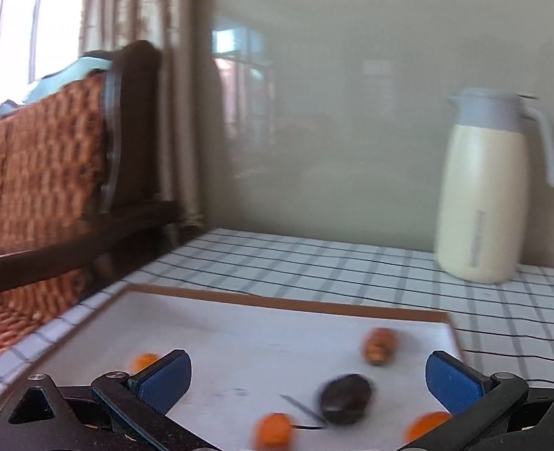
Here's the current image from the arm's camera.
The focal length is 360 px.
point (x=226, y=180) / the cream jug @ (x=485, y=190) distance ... 50.2 centimetres
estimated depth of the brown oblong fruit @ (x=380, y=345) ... 28.6 centimetres
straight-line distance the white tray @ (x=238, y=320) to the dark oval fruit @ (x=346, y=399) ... 14.4 centimetres
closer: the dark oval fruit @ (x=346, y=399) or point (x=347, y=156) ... the dark oval fruit @ (x=346, y=399)
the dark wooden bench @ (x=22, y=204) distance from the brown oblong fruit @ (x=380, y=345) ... 84.1 centimetres
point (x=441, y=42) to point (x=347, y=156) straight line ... 27.1 centimetres
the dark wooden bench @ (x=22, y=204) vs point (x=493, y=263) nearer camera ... point (x=493, y=263)
